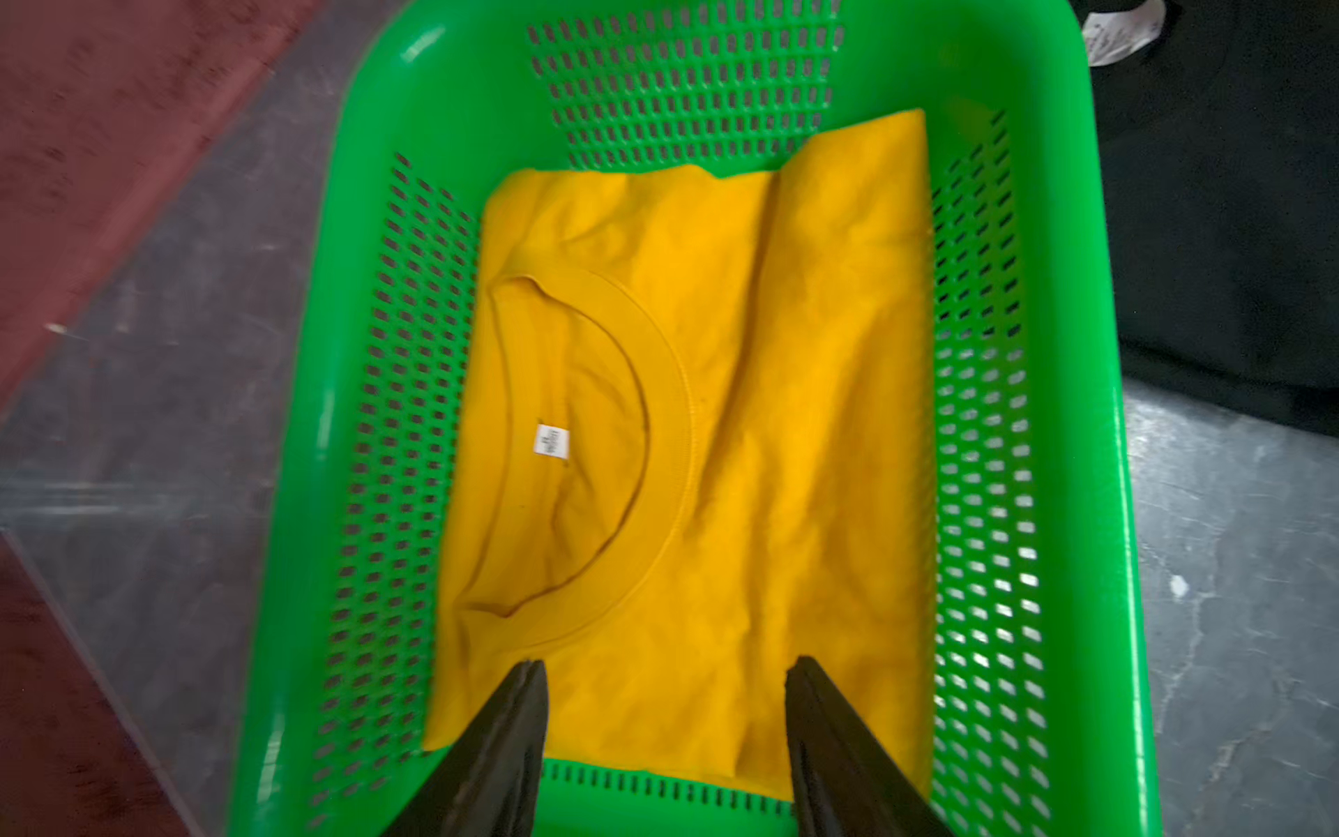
check: width of the mustard yellow t-shirt < 50 cm?
=> yes
need distance the bright green basket near <490, 88> to the mustard yellow t-shirt near <704, 318>
=> Best guess: 14 cm.
